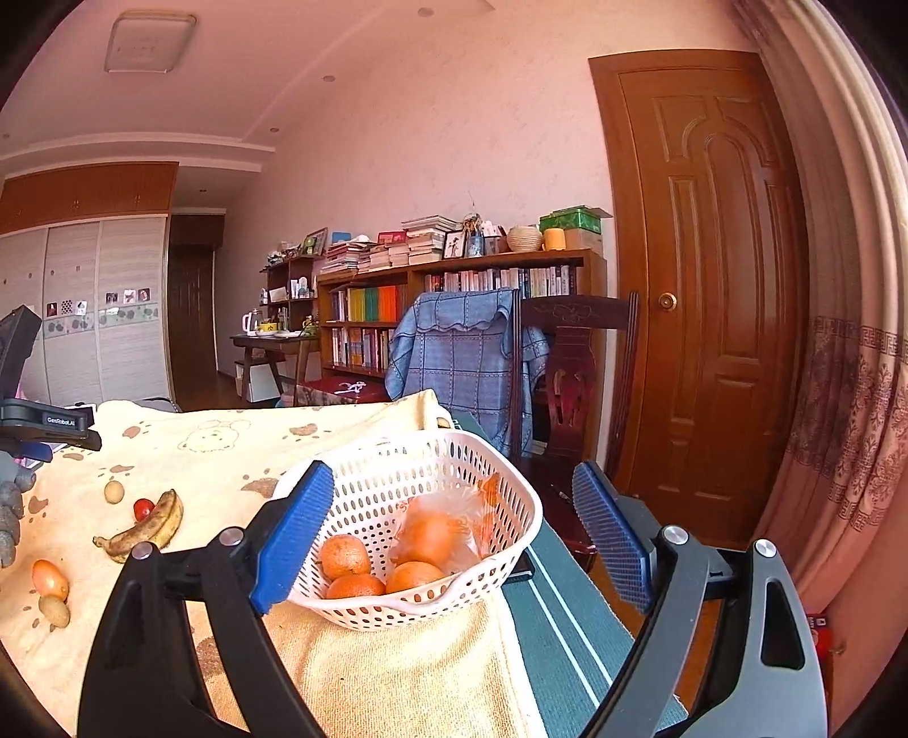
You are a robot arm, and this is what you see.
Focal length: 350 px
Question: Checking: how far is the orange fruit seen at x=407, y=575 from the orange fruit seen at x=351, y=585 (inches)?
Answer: Around 1.4 inches, point to point.

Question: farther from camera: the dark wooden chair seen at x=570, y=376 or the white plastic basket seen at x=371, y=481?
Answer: The dark wooden chair is deeper.

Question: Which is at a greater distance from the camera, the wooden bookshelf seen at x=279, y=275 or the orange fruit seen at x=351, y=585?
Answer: The wooden bookshelf is the farther one.

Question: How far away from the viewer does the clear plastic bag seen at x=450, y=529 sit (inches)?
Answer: Looks like 8.4 inches.

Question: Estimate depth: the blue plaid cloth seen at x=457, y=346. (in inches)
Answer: Around 50.0 inches.

